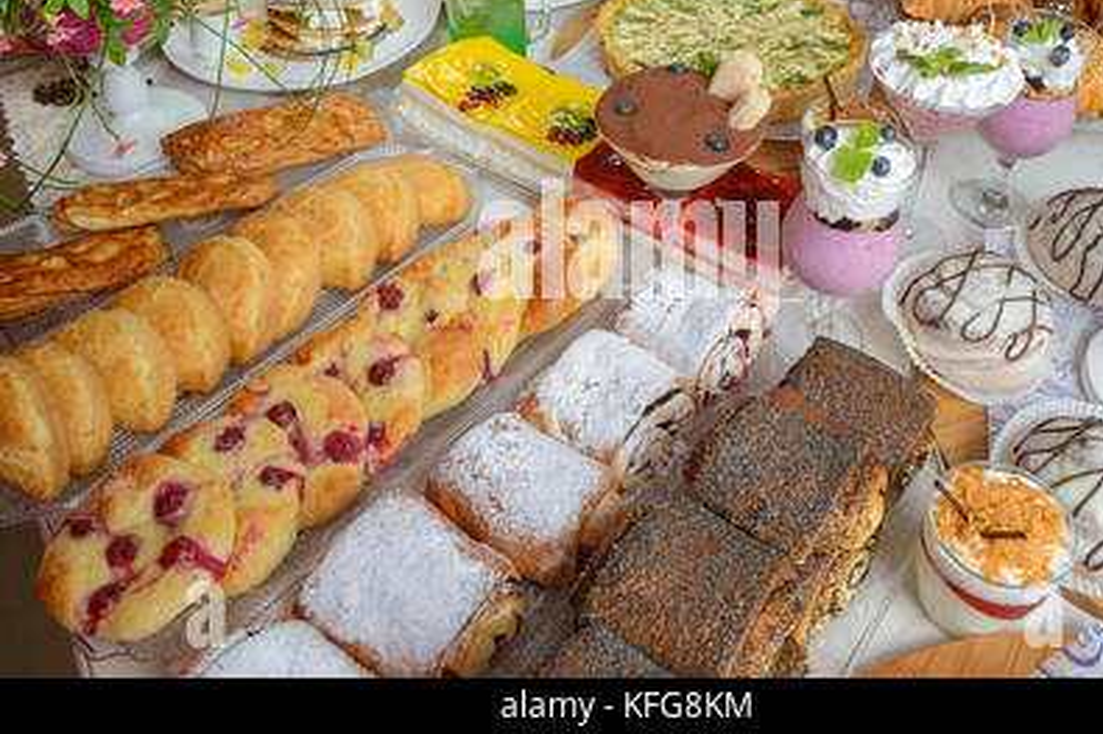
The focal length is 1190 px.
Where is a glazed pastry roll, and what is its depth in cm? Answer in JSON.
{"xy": [414, 593], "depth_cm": 74.1}
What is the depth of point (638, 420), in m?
0.833
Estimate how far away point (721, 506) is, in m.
0.765
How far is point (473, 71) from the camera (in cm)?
109.2
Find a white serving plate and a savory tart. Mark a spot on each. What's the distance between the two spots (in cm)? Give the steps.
White serving plate: pixel (322, 65), depth: about 109.8 cm
Savory tart: pixel (735, 26), depth: about 120.2 cm
Gap in the image plane: about 39.6 cm
Depth gap = 120.2 - 109.8 = 10.4 cm
Straight-line distance = sqrt(gap in the image plane^2 + depth gap^2) = sqrt(39.6^2 + 10.4^2) = 40.9 cm
